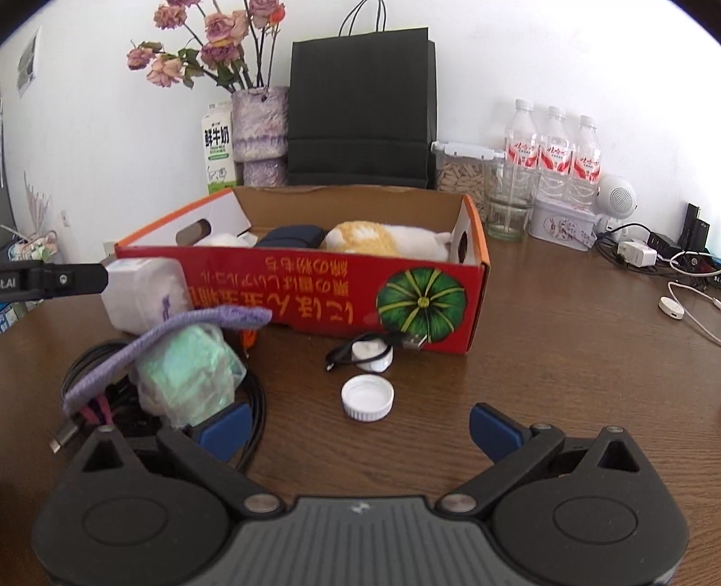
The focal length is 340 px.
- Is the white cap at [366, 395] to the left or right of the purple cloth at [226, 316] in the image?
- Right.
- If the robot picked up the red cardboard box at [316, 291], which way would it have to carry it in the image to reach the white cap at [366, 395], down or up?
- Down.
- Please say whether the white cap at [366, 395] is too wide for gripper fingers that open to 60 millimetres. Return a boolean.
- False
